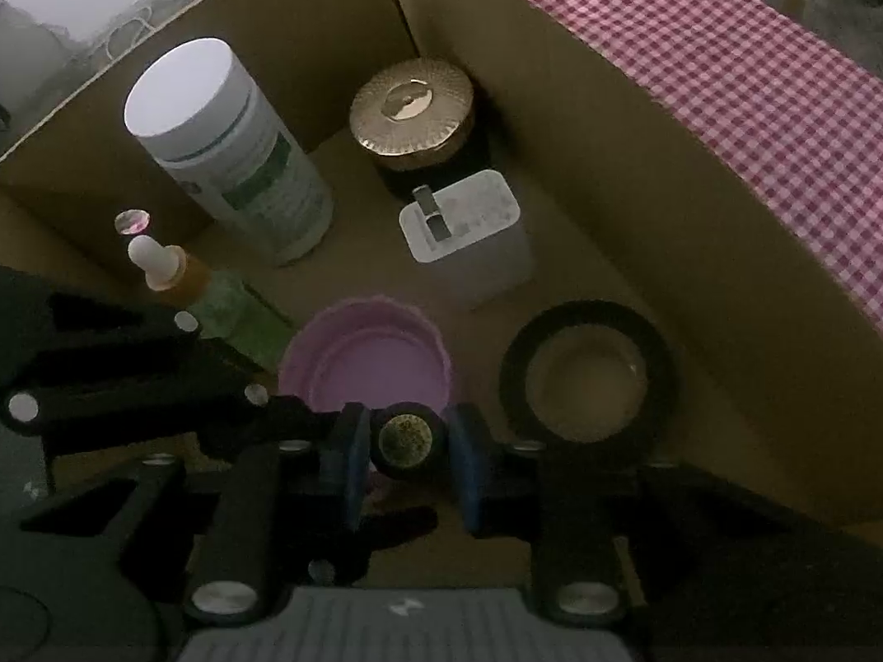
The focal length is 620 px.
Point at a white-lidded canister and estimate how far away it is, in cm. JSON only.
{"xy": [226, 150], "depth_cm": 23.7}
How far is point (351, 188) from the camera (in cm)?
31.5
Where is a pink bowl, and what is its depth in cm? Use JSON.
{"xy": [364, 360], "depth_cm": 26.3}
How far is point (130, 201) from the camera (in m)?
0.30
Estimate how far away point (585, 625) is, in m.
0.05
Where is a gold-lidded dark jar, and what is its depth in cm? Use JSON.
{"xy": [415, 112], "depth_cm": 26.8}
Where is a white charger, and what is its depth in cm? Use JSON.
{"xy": [464, 230], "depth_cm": 23.2}
